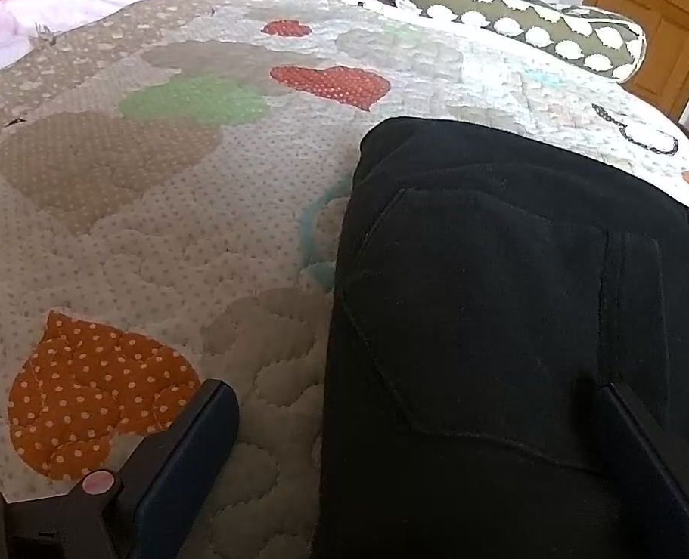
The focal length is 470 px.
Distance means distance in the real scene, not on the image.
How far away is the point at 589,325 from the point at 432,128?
0.098 metres

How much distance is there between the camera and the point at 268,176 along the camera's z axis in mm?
212

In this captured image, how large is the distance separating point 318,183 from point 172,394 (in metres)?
0.126

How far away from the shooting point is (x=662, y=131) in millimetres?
425

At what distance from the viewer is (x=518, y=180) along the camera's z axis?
0.473 feet

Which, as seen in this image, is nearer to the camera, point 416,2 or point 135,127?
point 135,127

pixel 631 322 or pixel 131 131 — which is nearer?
pixel 631 322

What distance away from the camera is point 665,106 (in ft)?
8.210

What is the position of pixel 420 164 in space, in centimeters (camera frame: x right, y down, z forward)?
(2.5, -3.8, 15.0)

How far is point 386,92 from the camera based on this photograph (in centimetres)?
32.7

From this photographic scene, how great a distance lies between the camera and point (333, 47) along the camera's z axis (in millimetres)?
386

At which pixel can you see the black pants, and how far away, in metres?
[535,362], 0.101 metres

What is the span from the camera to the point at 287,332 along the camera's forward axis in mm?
146

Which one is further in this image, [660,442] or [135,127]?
[135,127]

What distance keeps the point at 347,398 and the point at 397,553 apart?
0.118 feet

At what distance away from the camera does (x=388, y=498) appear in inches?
3.28

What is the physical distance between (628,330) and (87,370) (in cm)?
15.5

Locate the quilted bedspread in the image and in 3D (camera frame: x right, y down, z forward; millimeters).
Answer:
(117, 226), at (-91, -20, 170)

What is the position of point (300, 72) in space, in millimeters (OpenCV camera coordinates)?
(-37, -156, 329)
